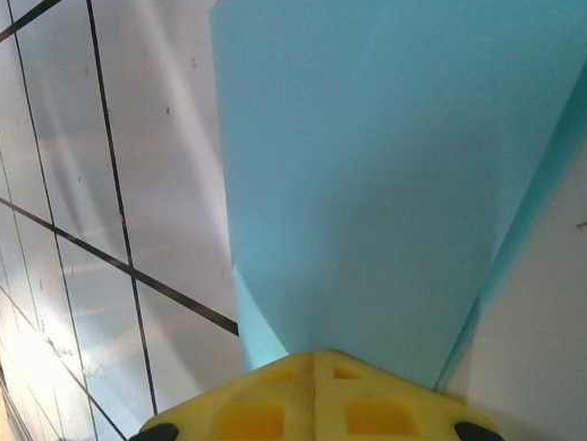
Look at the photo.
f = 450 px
The 3D distance between pixel (379, 136) and pixel (85, 56) comes to 12.7 centimetres.
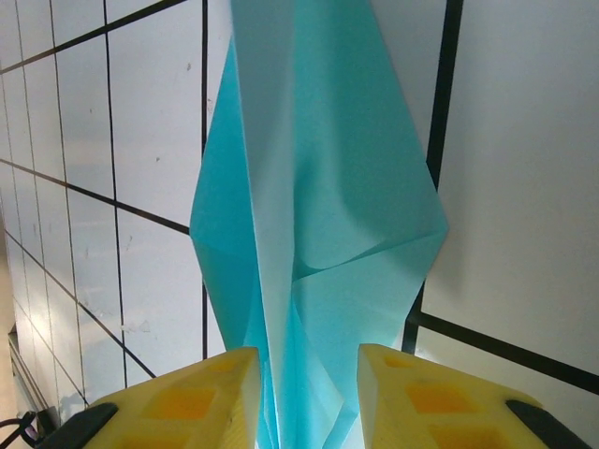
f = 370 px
The 3D distance between pixel (400, 274) and pixel (416, 345) comes to 2.0 centimetres.
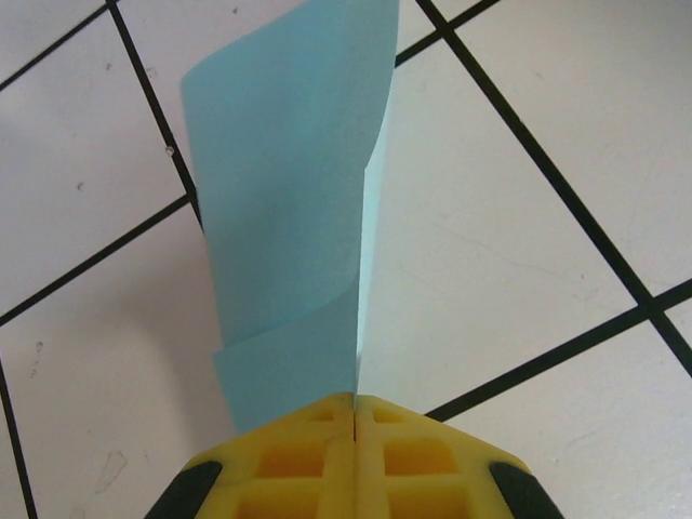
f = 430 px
The 3D distance between pixel (639, 169) and pixel (178, 367) comes to 14.7 centimetres.
